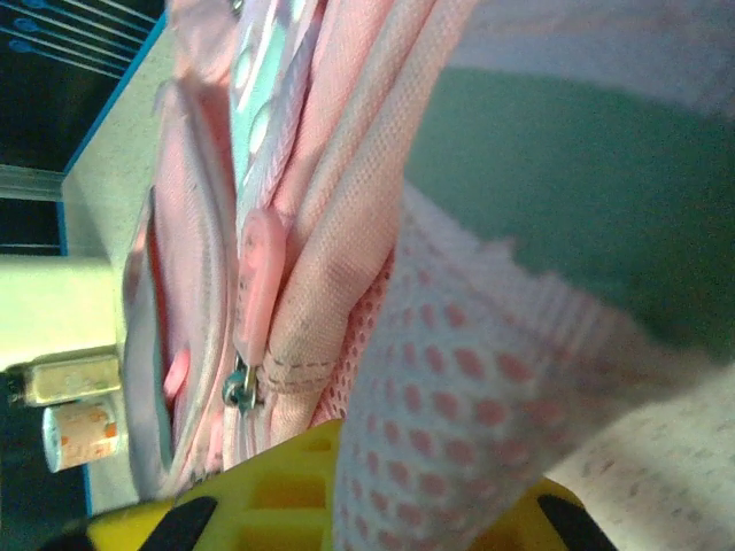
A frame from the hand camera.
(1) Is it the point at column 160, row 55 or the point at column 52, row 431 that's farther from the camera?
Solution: point at column 52, row 431
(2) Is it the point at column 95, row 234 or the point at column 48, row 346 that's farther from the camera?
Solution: point at column 95, row 234
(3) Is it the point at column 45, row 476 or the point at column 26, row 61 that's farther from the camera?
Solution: point at column 45, row 476
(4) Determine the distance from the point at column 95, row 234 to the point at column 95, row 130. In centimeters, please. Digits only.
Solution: 14.5
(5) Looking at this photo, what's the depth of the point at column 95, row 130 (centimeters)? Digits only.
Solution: 60.6
